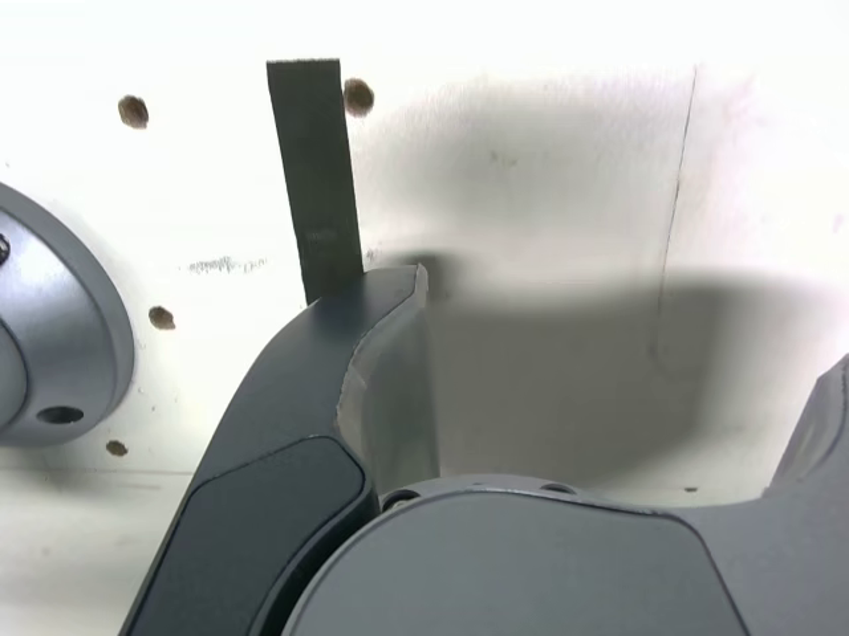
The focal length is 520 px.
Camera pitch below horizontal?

62 degrees

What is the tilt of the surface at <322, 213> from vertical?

90 degrees

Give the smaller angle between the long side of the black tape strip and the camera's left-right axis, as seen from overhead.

87 degrees

